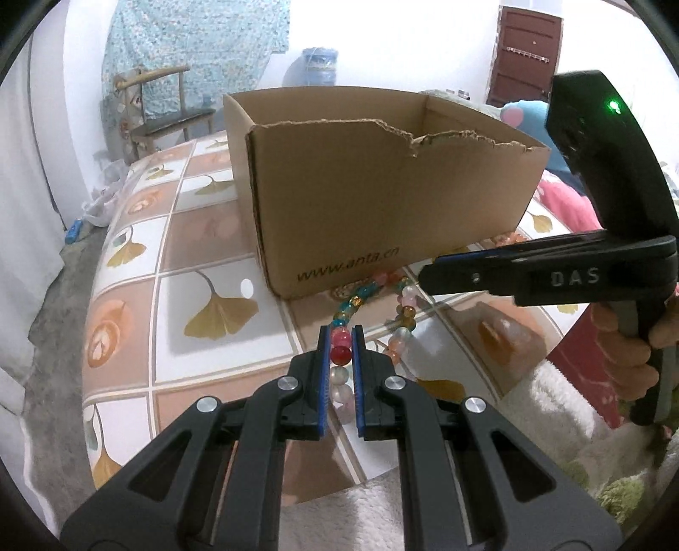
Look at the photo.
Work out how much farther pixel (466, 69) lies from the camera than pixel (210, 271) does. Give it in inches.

~66.8 inches

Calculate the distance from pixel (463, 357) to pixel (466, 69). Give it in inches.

~119.1 inches

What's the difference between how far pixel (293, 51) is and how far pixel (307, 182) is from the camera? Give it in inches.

~48.3 inches

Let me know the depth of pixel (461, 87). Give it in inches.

~80.2 inches

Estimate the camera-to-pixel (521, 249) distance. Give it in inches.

~5.6 inches

